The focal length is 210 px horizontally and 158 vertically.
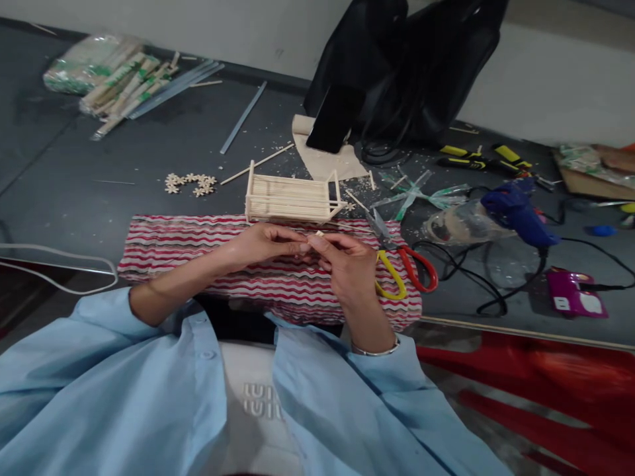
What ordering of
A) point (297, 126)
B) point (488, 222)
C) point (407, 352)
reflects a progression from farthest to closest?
point (297, 126), point (488, 222), point (407, 352)

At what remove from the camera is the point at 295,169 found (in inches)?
15.76

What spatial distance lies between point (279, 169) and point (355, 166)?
6.19 inches

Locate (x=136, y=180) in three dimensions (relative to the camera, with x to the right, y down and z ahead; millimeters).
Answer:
(-301, -126, 293)

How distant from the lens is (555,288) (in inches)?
20.11

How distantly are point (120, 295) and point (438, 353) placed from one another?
3.234 feet

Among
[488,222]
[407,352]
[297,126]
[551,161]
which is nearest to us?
[407,352]

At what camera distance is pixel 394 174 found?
1.552ft

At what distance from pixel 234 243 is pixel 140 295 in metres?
0.139

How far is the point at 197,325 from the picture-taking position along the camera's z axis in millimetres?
235

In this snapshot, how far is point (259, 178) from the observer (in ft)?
1.068

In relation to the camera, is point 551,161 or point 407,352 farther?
point 551,161

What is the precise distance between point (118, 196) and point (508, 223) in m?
0.570

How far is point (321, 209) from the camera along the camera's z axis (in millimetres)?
337

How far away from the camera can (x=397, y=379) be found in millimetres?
293

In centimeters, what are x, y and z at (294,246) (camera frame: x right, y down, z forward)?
(-3.3, 1.4, 27.4)

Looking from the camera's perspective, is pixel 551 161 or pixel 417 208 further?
pixel 551 161

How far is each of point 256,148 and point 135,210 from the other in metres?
0.263

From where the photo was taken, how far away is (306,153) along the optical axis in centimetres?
42.2

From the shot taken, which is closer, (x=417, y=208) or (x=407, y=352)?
(x=407, y=352)

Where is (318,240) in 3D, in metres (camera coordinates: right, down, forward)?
(-0.002, 0.004, 0.277)

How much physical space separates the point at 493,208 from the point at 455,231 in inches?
2.79

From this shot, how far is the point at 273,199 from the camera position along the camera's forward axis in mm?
318
